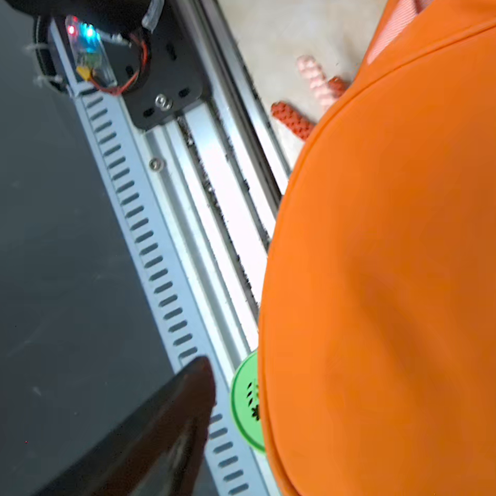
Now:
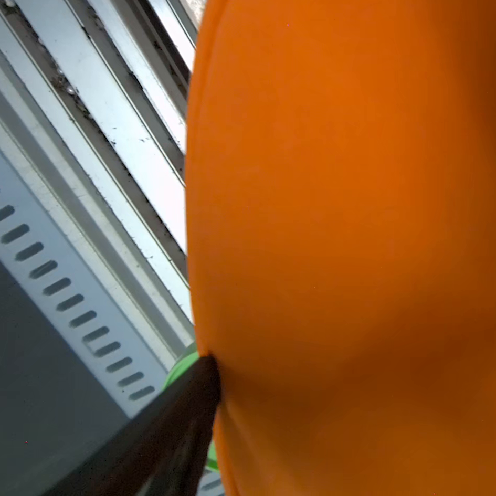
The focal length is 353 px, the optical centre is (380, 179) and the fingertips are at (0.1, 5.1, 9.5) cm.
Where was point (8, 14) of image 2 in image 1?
[189, 148]
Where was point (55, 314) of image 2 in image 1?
[167, 333]
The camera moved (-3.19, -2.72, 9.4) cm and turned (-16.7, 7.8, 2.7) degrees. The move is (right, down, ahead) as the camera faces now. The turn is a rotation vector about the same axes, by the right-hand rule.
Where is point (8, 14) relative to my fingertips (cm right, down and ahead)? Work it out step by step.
Match in image 1: (189, 148)
Lens distortion: small
Corrected for the turn = (189, 148) rotated by (16.7, -7.8, -2.7) degrees = (100, 42)
Parallax in x = 100 - 8 = 92 px
Pixels from centre = 100 - 380 = -280 px
Depth = (focal length * move right - pixels from centre * move ahead) / parallax = (353 * (-3.19) - (-280) * 9.4) / 92 = (-1126.07 - (-2632)) / 92 = 1505.93 / 92 = 16.4 cm
Right of the camera: about -17.3 cm
Down from the camera: about -7.1 cm
From the fingertips = (right, down, depth) - fingertips = (-17.3, -7.1, 16.4) - (0.1, 5.1, 9.5) = (-17.4, -12.2, 6.9) cm
Between the fingers? no
